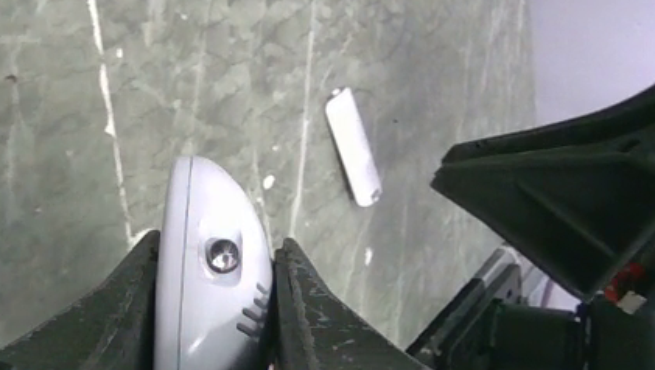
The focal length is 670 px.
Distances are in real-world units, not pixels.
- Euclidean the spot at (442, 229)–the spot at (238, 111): 25 centimeters
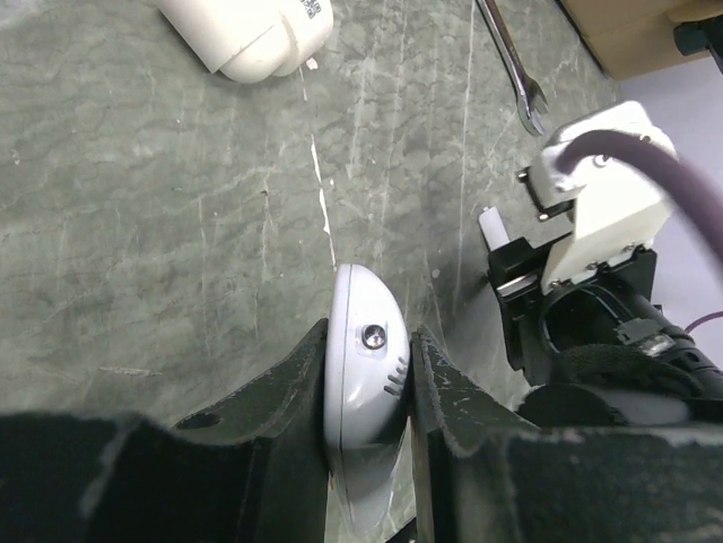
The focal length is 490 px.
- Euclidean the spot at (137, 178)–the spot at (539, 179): 16 centimeters
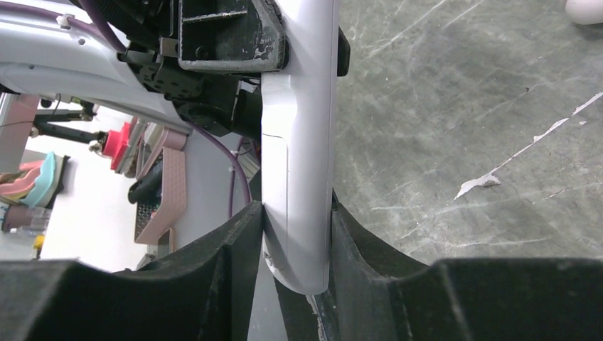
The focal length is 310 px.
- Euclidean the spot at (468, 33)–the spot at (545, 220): 17 centimeters
